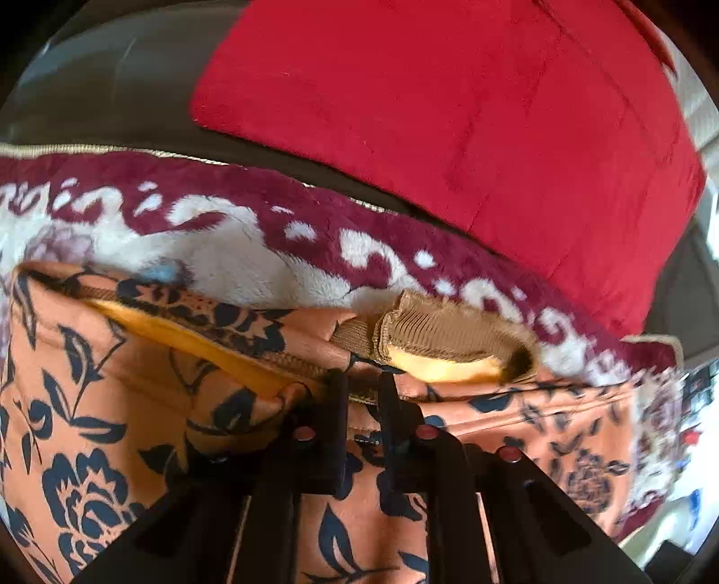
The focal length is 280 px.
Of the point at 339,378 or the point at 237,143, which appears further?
the point at 237,143

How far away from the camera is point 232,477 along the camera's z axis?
6.0cm

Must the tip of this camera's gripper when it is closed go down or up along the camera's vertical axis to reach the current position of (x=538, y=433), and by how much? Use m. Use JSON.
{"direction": "down", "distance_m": 0.048}

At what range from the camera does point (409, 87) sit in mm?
181

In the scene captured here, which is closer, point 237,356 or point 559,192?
point 237,356

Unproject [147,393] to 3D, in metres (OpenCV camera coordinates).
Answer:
(-0.083, 0.033, 0.080)

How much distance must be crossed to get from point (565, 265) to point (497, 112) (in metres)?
0.220

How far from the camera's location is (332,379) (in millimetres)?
103

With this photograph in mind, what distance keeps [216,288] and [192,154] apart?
15.9cm

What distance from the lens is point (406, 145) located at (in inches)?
8.37

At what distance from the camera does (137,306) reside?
91mm

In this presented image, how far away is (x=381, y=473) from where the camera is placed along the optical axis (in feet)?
0.302

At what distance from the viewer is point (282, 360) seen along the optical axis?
0.105 metres

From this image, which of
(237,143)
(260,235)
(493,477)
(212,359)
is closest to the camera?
(493,477)

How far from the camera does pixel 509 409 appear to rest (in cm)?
13.9

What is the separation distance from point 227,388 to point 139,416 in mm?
41

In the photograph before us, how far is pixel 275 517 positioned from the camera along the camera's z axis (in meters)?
0.046

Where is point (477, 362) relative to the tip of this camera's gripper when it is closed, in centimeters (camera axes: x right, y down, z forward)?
(6.7, -0.4, 1.3)

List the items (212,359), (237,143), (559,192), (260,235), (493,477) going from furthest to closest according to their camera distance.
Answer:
(559,192)
(237,143)
(260,235)
(212,359)
(493,477)

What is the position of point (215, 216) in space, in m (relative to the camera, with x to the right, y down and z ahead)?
(-0.085, -0.054, 0.140)

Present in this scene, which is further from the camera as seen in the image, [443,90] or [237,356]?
[443,90]

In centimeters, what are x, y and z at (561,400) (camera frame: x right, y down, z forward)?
(14.8, 6.8, 15.4)

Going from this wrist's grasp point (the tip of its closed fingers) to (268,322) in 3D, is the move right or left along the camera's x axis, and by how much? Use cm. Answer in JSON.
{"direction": "left", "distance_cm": 3.8}

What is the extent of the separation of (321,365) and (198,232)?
102mm

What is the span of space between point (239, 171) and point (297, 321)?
0.410 feet

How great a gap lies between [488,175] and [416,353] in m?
0.214

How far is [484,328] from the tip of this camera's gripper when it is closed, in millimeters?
76
